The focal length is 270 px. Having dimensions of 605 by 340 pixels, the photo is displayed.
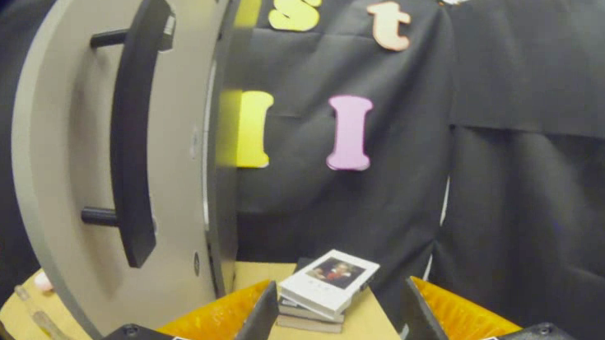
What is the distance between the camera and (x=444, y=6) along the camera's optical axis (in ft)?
2.43

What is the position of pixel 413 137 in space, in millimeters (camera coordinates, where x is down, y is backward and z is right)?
(-133, -848, 380)

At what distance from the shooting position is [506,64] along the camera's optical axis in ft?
1.86

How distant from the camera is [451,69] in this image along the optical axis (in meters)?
0.79

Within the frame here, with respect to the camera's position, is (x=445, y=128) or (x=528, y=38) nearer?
(x=528, y=38)

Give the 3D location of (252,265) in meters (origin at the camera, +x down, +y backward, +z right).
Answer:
(0.328, -0.755, -0.162)

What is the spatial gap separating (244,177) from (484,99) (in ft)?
2.77

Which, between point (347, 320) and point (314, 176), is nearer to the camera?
point (347, 320)

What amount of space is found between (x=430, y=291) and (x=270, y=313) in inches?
3.45

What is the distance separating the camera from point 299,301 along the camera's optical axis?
50.6 centimetres

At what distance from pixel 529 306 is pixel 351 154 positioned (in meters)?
0.81

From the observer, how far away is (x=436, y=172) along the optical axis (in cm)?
85.9

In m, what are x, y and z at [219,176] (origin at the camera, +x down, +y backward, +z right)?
(0.011, -0.408, -0.133)

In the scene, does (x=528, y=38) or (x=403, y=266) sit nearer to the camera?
(x=528, y=38)

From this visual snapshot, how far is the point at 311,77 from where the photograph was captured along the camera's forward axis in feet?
2.68

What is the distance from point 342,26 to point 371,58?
0.540 feet

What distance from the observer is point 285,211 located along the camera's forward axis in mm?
884

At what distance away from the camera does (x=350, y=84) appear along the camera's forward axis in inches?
32.42

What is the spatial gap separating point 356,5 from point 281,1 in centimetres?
26.6

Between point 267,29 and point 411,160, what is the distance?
723 millimetres

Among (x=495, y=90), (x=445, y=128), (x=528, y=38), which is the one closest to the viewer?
(x=528, y=38)

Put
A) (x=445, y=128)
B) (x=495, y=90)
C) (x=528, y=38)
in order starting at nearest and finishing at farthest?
(x=528, y=38) → (x=495, y=90) → (x=445, y=128)

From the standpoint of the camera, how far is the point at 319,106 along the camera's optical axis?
839 millimetres
